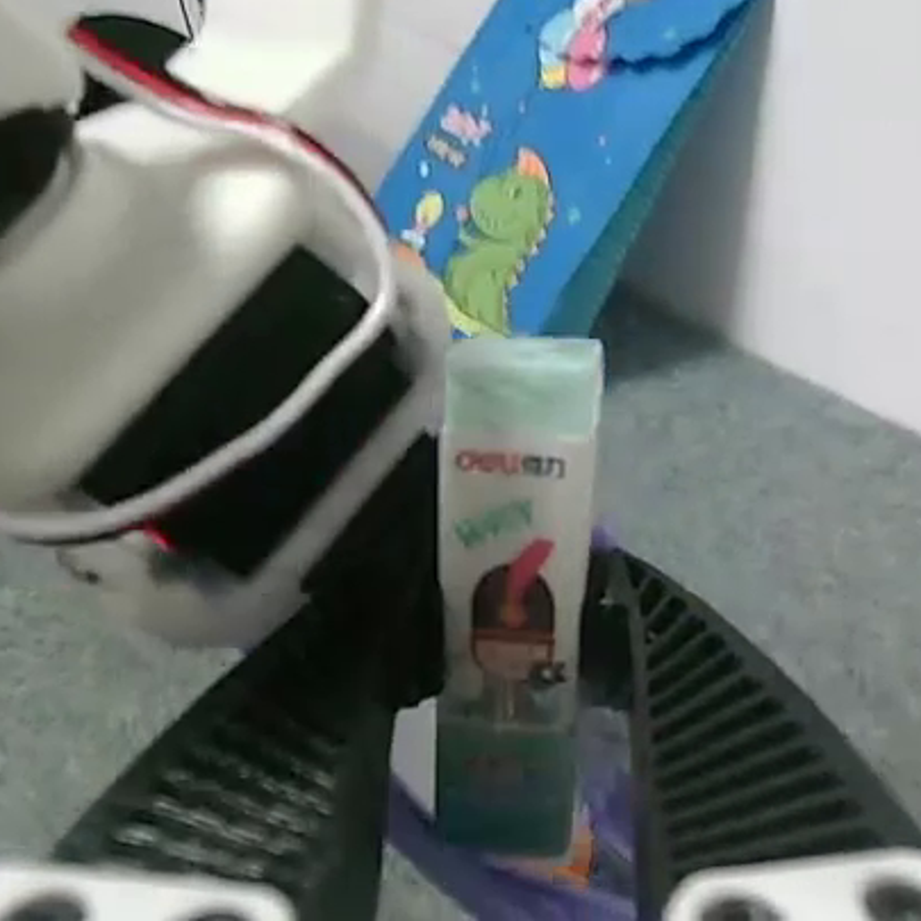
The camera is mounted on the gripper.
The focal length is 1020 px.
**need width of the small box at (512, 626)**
Around 0.015 m.

